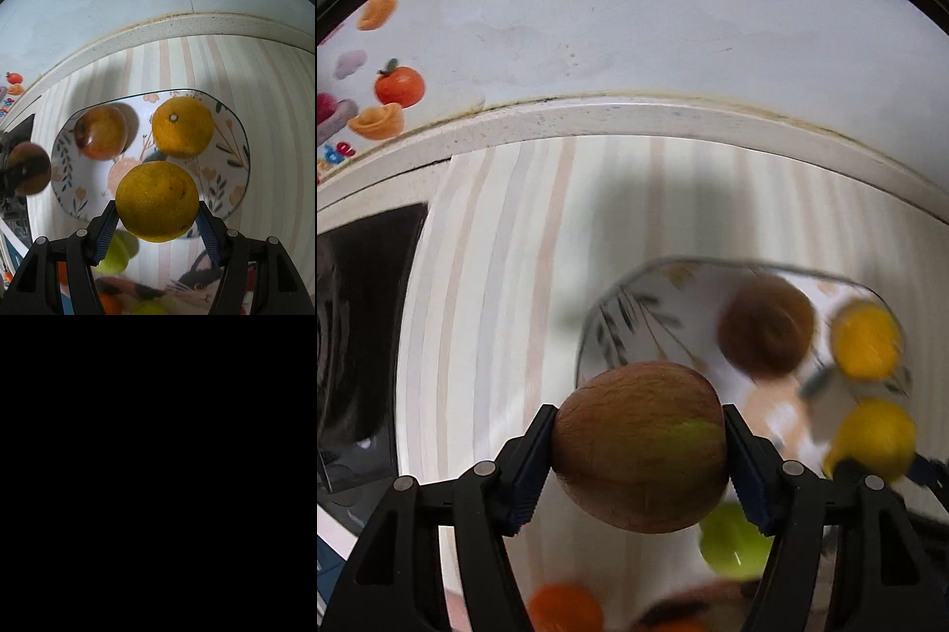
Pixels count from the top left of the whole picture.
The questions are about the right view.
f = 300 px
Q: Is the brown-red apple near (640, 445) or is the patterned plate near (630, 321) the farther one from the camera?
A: the patterned plate
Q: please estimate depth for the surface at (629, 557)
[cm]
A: roughly 18cm
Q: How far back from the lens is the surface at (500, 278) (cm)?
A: roughly 22cm
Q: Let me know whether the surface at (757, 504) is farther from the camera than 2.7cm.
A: yes
